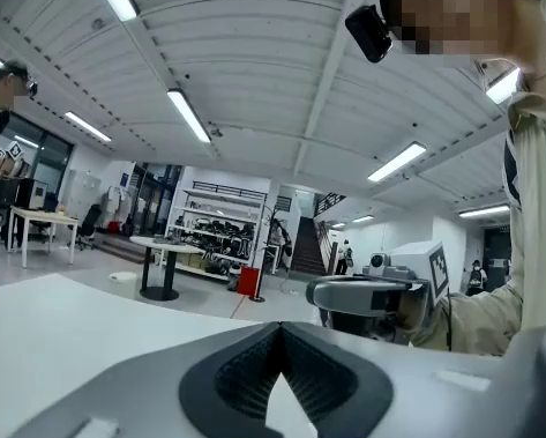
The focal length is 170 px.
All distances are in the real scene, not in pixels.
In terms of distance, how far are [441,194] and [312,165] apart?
3.14 m

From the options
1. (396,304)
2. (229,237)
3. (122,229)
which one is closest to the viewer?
(396,304)

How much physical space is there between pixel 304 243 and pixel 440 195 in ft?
12.72

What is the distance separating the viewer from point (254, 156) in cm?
397.8

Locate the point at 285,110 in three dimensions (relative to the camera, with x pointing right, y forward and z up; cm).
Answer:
(16.6, 231.9, 155.9)

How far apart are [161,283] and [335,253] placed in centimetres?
443.7

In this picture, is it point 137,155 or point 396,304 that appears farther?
point 137,155

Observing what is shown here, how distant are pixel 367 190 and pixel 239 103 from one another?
140.56 inches

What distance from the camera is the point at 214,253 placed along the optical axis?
348.1 centimetres

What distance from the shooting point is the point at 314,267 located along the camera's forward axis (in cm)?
490.3

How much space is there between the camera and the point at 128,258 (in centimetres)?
332.2

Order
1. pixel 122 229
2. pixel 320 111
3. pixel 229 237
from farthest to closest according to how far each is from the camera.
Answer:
pixel 122 229, pixel 229 237, pixel 320 111

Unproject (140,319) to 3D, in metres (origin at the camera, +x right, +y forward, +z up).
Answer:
(-0.374, 0.369, -0.265)

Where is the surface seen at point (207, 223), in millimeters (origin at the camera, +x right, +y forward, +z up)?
(-1440, 3707, -83)

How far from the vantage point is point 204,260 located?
3591 mm

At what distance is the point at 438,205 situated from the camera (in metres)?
3.29

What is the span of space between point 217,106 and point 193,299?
9.626 ft

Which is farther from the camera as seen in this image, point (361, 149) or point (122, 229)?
point (122, 229)

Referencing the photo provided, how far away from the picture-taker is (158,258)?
12.242 feet

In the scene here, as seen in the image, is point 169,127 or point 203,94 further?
point 169,127

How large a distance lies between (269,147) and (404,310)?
3652 mm

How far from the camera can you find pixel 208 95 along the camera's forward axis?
2.21 meters

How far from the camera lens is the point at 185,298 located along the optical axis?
7.336ft
